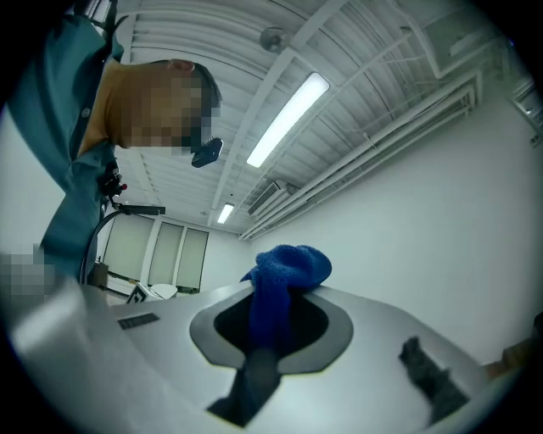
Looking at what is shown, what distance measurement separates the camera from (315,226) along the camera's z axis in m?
2.199

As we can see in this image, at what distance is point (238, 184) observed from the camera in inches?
93.81

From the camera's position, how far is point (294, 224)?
269.5 cm

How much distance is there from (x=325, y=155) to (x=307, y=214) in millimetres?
1131

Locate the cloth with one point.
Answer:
(284, 273)

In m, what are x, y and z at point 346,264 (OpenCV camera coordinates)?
(0.978, 0.630, 1.528)

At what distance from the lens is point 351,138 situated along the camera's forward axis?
4.674ft

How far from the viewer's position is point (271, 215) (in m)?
2.716

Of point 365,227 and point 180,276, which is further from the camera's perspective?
point 180,276

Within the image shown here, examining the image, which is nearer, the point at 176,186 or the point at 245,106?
the point at 245,106

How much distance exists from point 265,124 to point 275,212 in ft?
5.270

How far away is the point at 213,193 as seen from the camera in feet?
8.733

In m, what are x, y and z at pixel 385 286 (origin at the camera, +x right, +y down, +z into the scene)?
(1.218, 0.743, 1.029)

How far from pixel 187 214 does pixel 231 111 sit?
3.391 meters

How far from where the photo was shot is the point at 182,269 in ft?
10.431

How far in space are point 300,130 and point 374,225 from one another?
4.645 ft

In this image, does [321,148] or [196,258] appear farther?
[196,258]

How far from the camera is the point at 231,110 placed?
1186 mm
